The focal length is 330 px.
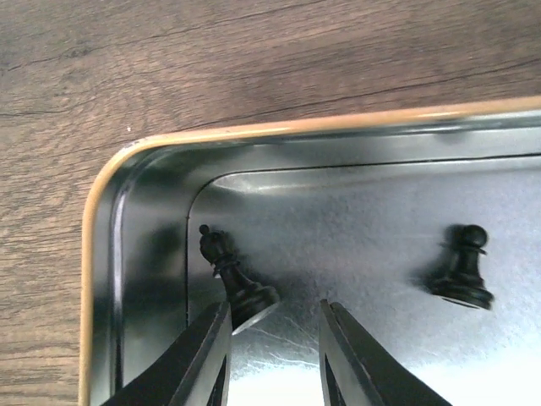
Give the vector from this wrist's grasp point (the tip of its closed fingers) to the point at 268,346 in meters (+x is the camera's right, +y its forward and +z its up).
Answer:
(-0.002, 0.020, -0.016)

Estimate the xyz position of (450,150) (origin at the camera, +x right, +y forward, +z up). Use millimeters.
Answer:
(53, 95, 15)

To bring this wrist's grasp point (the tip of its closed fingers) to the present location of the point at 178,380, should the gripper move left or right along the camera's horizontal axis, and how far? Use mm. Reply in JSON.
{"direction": "left", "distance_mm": 17}

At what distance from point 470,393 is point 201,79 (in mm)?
144

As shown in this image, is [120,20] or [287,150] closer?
[287,150]

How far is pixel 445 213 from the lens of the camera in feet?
0.349

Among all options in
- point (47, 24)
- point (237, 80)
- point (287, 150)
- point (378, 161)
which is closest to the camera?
point (287, 150)

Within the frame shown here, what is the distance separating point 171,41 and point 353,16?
2.87 inches

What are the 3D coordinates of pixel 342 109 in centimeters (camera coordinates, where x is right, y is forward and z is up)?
(2.7, 11.9, 3.4)

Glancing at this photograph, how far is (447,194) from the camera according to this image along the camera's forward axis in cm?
10.6

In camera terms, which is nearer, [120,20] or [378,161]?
[378,161]

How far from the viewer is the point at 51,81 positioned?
14.6cm

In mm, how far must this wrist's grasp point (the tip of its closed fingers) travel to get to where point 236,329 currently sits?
16

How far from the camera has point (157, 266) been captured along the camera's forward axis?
10.1cm

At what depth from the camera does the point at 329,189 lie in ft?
0.375

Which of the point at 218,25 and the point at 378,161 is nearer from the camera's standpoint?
the point at 378,161

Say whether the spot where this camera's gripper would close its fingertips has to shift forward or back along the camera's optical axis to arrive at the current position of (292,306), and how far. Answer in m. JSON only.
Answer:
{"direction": "forward", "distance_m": 0.019}

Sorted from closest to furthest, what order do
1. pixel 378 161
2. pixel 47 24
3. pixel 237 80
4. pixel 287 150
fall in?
pixel 287 150 < pixel 378 161 < pixel 237 80 < pixel 47 24

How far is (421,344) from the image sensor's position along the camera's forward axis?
0.346 feet

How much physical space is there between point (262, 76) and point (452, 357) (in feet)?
0.383

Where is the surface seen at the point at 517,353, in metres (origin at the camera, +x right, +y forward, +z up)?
(0.076, 0.100, -0.046)

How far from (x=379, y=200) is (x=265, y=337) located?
62 millimetres

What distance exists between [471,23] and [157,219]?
124mm

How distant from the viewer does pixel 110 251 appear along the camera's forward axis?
7.8cm

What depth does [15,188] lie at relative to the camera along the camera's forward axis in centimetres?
14.6

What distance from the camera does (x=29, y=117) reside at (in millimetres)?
147
